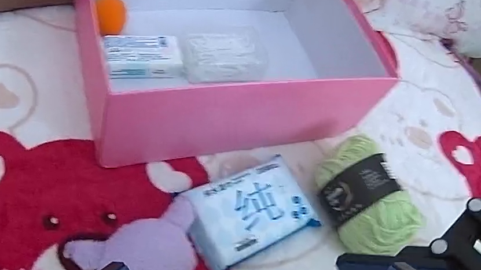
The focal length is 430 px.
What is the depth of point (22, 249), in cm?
30.4
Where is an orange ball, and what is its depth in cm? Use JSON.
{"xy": [110, 12], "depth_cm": 41.9}
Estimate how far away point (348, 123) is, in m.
0.466
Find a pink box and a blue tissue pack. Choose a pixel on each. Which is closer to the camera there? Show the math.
Pink box: at (158, 114), depth: about 32.3 cm
Blue tissue pack: at (249, 210), depth: about 38.7 cm
Compare the depths: 32.3 < 38.7
Closer to the camera: pink box
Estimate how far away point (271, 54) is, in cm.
51.9
